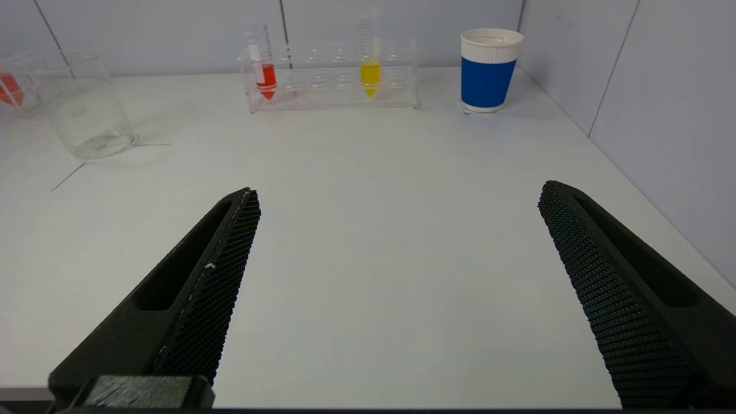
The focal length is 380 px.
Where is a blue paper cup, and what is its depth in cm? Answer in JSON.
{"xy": [491, 45], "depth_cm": 43.9}
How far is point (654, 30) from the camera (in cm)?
33.6
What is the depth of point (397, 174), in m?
0.39
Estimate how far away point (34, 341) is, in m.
0.25
